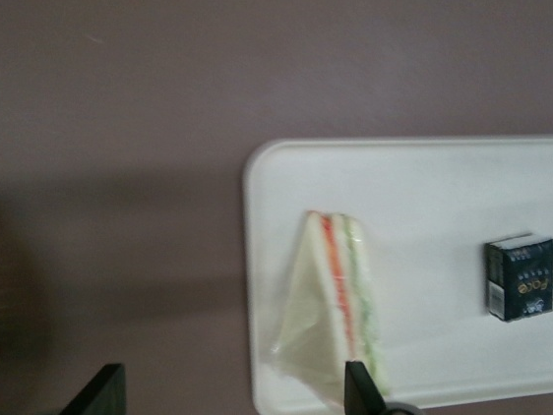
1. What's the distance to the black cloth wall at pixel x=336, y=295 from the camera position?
There isn't a black cloth wall in this view.
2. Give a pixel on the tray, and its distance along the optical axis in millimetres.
x=434, y=191, 344 millimeters
